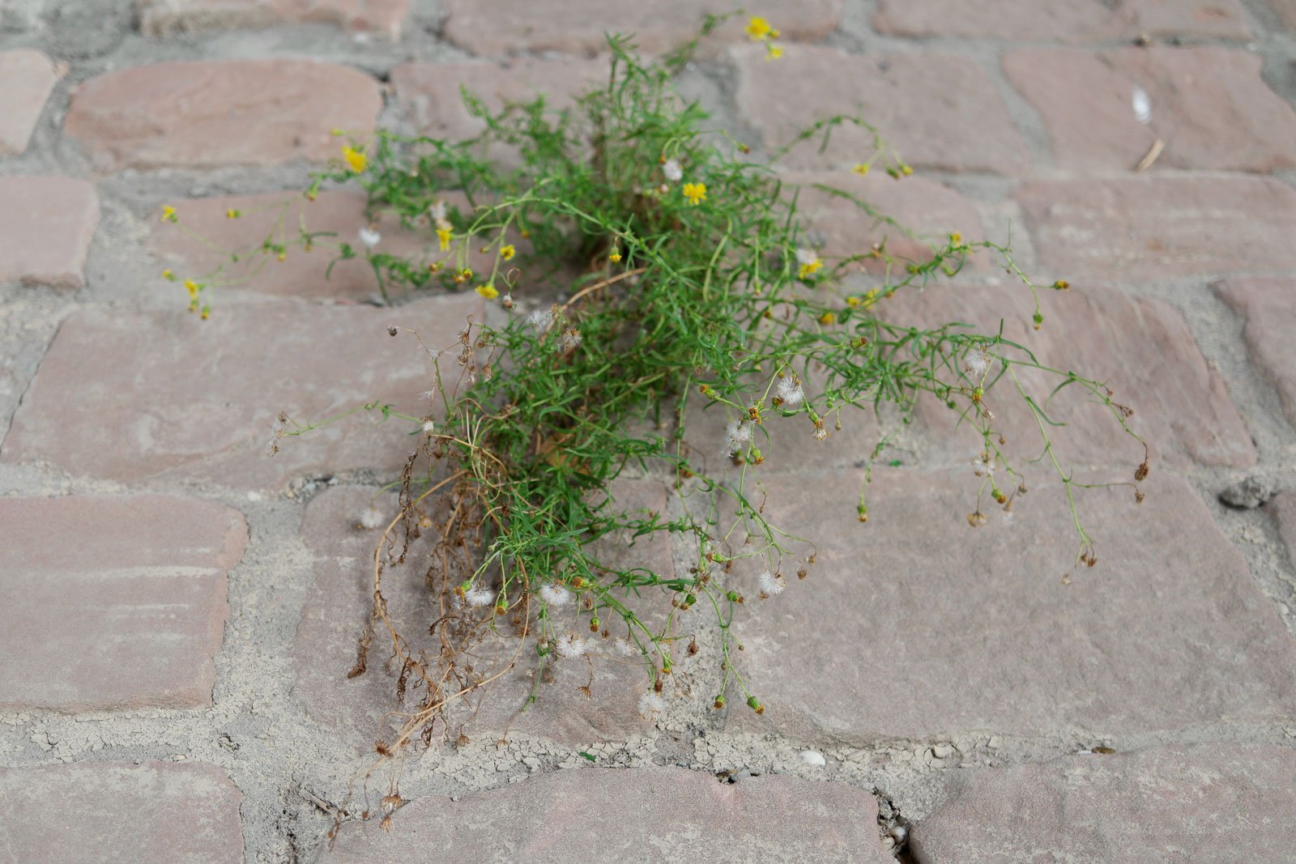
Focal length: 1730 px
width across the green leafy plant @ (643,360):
398 mm
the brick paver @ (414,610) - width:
169 mm
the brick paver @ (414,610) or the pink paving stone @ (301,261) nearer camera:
the brick paver
